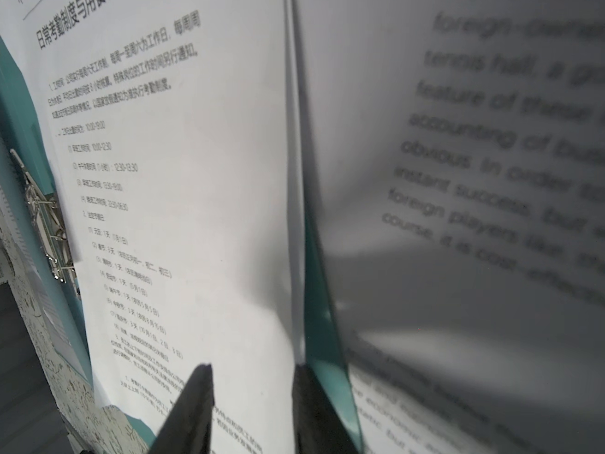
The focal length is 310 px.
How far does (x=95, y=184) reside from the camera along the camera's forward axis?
0.15 meters

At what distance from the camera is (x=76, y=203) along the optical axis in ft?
0.58

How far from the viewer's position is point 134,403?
0.22m

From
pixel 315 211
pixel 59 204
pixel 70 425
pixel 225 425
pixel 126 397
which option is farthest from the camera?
pixel 70 425

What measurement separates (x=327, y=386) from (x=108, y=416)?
35.6 centimetres

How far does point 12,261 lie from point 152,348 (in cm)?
45.3

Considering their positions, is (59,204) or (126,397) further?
(126,397)

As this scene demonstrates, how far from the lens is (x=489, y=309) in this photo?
74mm

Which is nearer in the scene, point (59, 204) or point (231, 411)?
point (231, 411)

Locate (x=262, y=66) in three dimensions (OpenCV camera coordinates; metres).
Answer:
(-0.011, -0.039, 0.078)

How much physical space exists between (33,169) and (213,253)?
0.724 feet

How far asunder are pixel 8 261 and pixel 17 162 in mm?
352

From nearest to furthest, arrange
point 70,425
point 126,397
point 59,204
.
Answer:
point 59,204 → point 126,397 → point 70,425

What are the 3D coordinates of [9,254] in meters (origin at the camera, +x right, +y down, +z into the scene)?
(-0.463, 0.042, 0.429)

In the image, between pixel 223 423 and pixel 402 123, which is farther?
pixel 223 423

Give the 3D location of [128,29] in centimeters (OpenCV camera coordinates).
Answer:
(-6.3, -6.7, 9.9)

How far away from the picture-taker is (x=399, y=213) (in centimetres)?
7.6

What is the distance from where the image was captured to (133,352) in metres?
0.19

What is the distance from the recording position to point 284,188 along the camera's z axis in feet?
0.29

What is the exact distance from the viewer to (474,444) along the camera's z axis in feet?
0.29

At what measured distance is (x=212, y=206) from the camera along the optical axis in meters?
0.11

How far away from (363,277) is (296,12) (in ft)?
0.21
